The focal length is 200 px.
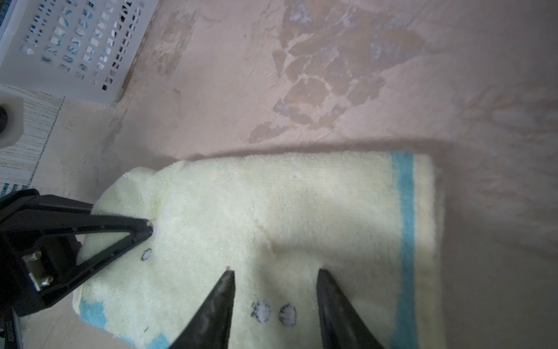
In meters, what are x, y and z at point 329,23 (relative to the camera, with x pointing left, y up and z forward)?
(-0.037, 0.095, 0.135)

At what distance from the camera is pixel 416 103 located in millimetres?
100

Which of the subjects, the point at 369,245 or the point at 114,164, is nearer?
the point at 369,245

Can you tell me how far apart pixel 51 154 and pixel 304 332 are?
58.2 cm

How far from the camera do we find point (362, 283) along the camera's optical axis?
8.5cm

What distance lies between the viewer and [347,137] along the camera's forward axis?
0.11 m

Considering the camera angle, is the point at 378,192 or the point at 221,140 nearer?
the point at 378,192

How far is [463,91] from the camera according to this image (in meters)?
0.09

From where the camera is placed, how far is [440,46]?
99mm

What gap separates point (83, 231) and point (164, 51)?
210mm

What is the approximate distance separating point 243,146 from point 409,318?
12.9cm

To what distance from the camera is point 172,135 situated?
20.1 cm

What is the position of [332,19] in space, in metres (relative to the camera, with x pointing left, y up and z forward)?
(-0.039, 0.098, 0.134)

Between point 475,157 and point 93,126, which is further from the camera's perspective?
point 93,126

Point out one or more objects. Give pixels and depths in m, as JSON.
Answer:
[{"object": "towel", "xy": [287, 205], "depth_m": 0.105}]

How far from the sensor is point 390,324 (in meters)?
0.08

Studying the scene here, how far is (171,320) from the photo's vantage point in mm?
128

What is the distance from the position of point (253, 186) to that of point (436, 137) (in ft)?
0.31
